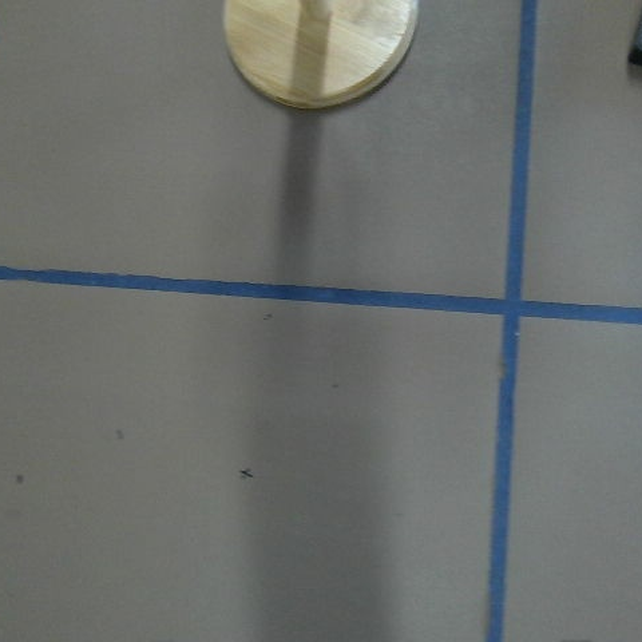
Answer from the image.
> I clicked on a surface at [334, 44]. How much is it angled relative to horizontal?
approximately 3 degrees
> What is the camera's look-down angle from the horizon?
approximately 81 degrees
